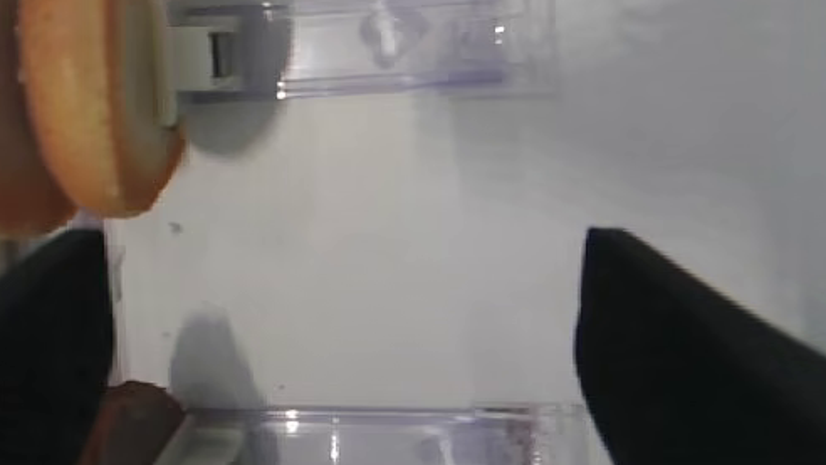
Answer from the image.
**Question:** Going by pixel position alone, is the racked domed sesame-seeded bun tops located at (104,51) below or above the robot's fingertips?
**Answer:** In the camera image, the racked domed sesame-seeded bun tops located at (104,51) is above the robot's fingertips.

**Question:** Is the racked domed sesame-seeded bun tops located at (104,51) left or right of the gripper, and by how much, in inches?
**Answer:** 2.2in left.

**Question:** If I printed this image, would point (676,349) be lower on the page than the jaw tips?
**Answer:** Yes.

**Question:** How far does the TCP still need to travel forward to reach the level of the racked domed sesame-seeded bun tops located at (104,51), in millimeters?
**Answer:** Something like 83mm.

